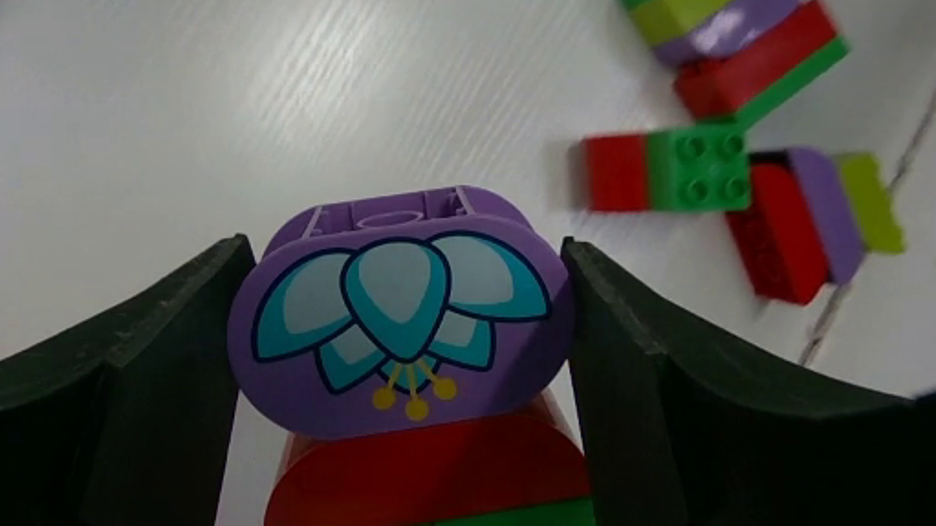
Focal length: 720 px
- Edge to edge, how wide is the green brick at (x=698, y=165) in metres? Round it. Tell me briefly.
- In reality, the green brick at (x=698, y=165) is 0.04 meters wide.
